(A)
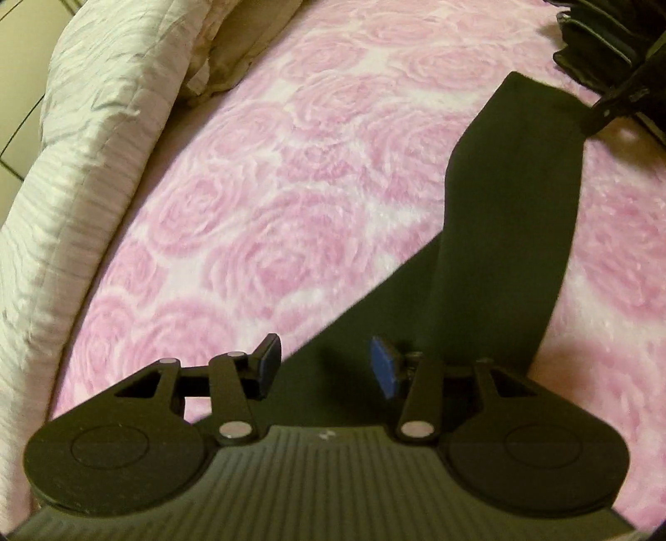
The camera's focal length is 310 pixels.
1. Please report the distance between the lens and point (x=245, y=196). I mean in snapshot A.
Its depth is about 23.7 cm.
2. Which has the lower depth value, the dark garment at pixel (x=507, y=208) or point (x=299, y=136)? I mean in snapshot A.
The dark garment at pixel (x=507, y=208), it seems.
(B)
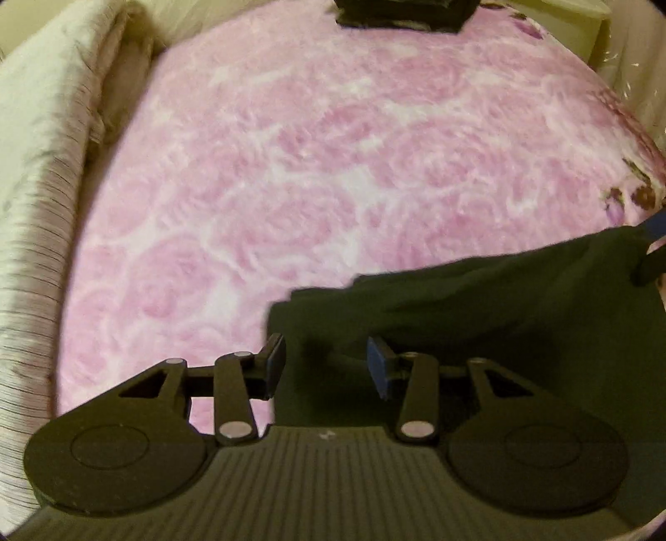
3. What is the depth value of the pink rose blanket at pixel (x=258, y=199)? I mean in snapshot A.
Maybe 23.0 cm.
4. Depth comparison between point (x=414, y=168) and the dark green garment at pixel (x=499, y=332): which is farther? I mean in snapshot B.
Point (x=414, y=168) sits farther back.
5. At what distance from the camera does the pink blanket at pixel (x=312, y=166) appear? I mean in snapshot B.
I'd say 25.6 cm.
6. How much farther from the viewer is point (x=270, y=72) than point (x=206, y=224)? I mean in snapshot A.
Looks like 7.2 cm.
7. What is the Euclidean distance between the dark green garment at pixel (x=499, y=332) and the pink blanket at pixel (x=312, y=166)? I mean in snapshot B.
They're about 19.8 cm apart.
